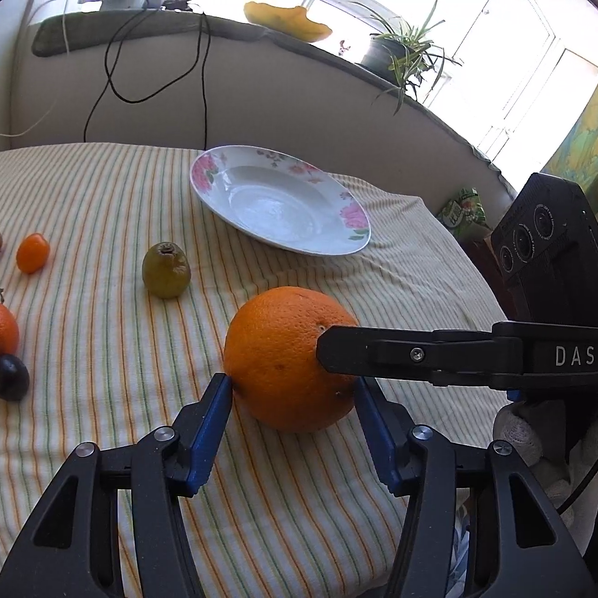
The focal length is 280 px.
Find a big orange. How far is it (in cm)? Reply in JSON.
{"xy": [285, 359], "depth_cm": 11.1}
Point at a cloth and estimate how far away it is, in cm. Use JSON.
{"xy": [115, 207], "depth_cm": 19.3}
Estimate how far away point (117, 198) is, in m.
0.199
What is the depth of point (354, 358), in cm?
9.9
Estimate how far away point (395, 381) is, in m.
0.194
